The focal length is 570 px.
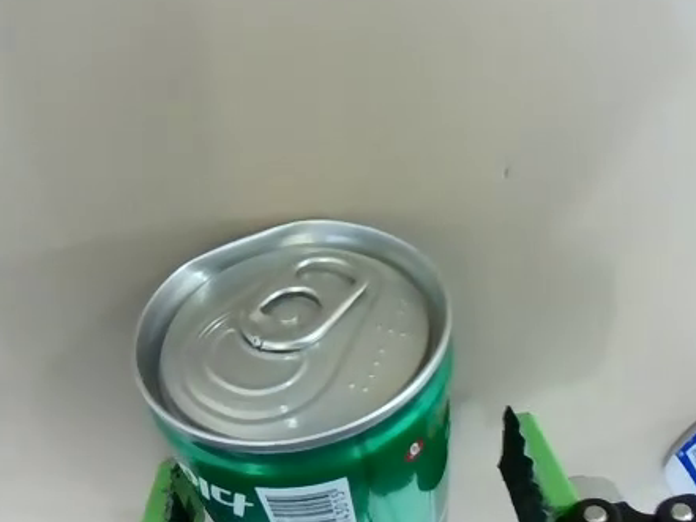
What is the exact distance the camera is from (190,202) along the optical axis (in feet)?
0.340

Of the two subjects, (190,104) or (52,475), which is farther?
(52,475)

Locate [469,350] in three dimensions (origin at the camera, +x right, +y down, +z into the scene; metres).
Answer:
(0.031, 0.022, 0.140)

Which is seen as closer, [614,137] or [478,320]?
[614,137]

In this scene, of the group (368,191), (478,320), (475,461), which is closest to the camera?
(368,191)

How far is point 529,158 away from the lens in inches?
4.35

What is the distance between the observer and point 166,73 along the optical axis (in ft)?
0.291

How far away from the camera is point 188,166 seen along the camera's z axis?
0.326ft

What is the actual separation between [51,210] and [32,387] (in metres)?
0.053

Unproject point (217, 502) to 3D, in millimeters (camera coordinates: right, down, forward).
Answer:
(-25, 46, 101)

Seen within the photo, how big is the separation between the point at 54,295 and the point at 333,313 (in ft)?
0.197

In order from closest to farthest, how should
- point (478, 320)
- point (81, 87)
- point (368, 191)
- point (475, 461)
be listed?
point (81, 87)
point (368, 191)
point (478, 320)
point (475, 461)

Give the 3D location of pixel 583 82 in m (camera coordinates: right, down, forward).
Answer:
(0.046, -0.035, 0.102)

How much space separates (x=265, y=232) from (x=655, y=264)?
0.100m

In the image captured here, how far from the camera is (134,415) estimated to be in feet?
0.442

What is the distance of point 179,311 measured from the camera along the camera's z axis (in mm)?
105

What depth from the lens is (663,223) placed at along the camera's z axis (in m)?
0.127

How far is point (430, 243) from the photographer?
118mm

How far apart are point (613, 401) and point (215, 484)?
0.131 meters

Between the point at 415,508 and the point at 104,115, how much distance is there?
9.6cm

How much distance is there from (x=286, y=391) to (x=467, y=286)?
0.175 feet

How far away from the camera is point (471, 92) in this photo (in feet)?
0.329

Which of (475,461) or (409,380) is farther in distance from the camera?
(475,461)
